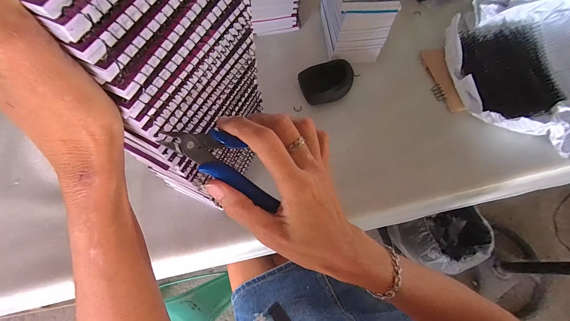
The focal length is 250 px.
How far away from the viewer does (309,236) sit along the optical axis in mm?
198

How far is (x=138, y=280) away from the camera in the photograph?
0.177m

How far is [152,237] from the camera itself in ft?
1.108

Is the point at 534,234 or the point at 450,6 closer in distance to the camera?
the point at 450,6

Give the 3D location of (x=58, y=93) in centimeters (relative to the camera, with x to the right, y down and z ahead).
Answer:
(-10.4, -3.1, 11.5)

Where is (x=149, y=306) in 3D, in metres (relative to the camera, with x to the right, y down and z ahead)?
(-0.099, 0.106, 0.185)

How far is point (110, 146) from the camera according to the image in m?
0.143

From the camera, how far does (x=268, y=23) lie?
46.2 centimetres

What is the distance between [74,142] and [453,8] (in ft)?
1.964

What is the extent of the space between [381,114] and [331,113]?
0.263ft

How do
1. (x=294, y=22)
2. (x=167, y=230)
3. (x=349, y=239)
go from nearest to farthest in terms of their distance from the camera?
(x=349, y=239) → (x=167, y=230) → (x=294, y=22)

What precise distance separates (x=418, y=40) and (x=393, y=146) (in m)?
0.225

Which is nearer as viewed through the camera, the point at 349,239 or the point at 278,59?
the point at 349,239

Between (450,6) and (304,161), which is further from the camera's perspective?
(450,6)

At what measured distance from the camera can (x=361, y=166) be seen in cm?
37.6

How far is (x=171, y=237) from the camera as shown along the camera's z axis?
1.098ft

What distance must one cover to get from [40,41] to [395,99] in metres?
0.423

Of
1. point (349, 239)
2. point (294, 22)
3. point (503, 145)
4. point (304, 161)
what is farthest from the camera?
point (294, 22)

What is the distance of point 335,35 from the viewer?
40.3 centimetres

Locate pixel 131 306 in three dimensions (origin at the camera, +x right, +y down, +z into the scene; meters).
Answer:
(-0.104, 0.099, 0.172)

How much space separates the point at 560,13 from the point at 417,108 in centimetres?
27.4

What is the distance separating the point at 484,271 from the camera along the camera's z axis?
0.955 m

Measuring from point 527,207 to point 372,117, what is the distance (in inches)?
45.23
